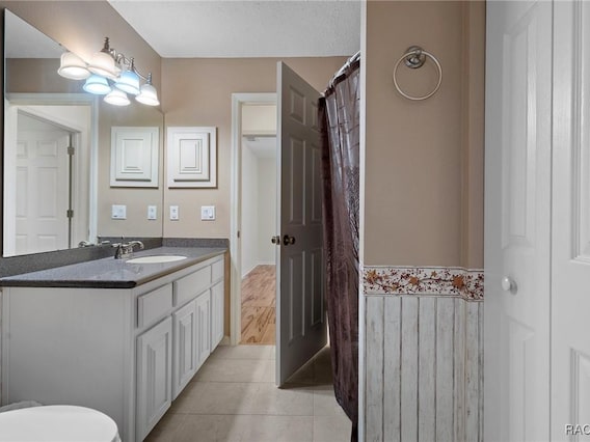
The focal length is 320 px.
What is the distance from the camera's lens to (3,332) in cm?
142

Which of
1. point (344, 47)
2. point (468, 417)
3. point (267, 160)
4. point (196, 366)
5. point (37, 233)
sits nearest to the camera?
point (468, 417)

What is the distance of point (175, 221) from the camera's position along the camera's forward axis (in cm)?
277

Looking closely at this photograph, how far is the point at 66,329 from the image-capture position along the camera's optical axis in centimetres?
139

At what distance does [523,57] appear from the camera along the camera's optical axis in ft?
2.94

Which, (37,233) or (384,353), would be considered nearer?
(384,353)

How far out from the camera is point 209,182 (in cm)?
274

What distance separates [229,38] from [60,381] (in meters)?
2.35

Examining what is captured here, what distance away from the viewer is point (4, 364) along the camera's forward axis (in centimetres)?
142

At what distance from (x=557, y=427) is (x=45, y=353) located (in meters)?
1.81

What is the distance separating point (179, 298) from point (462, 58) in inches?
68.3

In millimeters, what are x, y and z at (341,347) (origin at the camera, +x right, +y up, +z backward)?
(271, -729, -1850)

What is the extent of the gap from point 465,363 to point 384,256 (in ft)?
1.53

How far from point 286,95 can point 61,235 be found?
1.49 meters

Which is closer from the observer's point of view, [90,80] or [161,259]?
[90,80]

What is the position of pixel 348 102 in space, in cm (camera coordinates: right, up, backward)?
(28, 63, -168)

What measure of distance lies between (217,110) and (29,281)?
1.85 m

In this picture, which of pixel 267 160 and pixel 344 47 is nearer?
pixel 344 47

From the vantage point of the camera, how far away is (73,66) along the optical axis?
177 cm

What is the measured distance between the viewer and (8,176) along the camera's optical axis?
1463 millimetres

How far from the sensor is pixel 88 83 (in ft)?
6.16

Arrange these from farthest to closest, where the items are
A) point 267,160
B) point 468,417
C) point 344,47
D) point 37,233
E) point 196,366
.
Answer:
point 267,160 → point 344,47 → point 196,366 → point 37,233 → point 468,417

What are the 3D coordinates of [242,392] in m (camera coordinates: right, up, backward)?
(-0.32, -1.06, -2.01)
